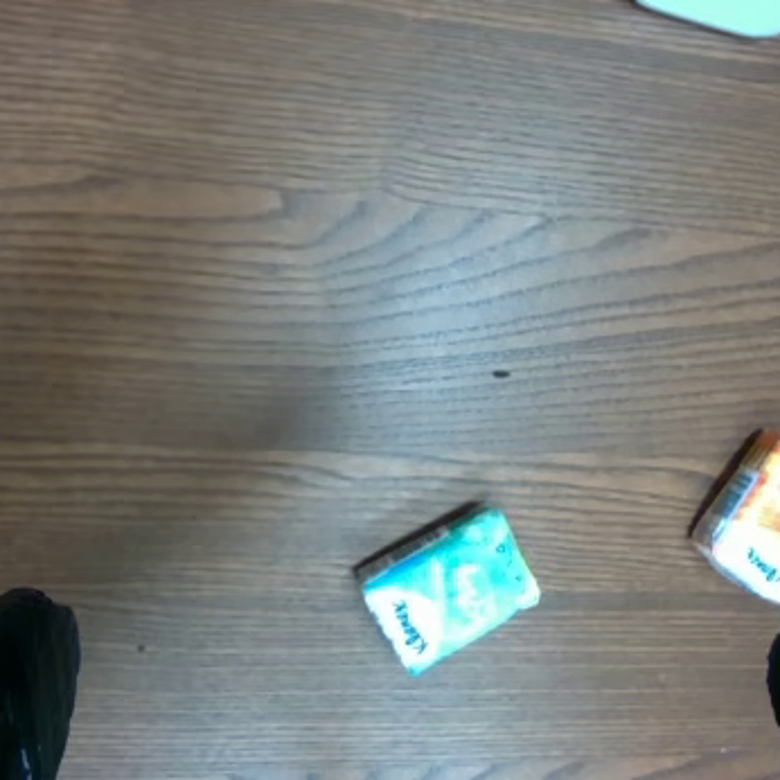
width of the teal packet at [449, 585]? Answer: Around 7.2 centimeters
Say the depth of the teal packet at [449, 585]. Answer: Around 34.1 centimeters
